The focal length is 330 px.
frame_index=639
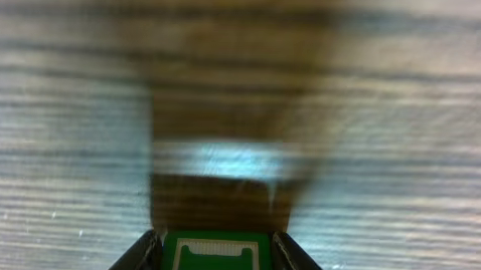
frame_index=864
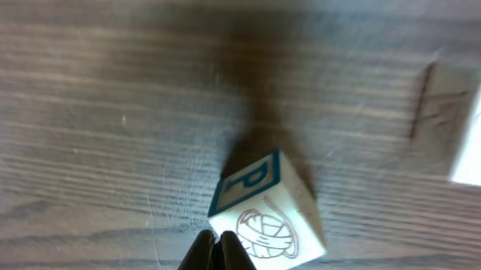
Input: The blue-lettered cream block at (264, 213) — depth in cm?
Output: 10.8 cm
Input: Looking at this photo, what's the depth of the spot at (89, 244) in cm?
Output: 15.6 cm
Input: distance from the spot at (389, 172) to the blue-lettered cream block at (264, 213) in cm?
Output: 5.6 cm
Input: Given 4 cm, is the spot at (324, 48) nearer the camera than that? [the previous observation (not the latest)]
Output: no
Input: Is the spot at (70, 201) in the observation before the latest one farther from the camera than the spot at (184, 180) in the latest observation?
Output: no
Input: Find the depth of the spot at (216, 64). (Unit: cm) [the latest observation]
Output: 12.2 cm
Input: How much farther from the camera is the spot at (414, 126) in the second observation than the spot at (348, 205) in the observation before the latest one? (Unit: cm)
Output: 3.5 cm
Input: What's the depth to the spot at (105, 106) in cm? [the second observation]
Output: 13.1 cm
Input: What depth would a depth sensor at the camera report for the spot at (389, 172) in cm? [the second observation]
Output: 13.1 cm
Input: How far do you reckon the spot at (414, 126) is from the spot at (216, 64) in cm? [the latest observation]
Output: 7.6 cm
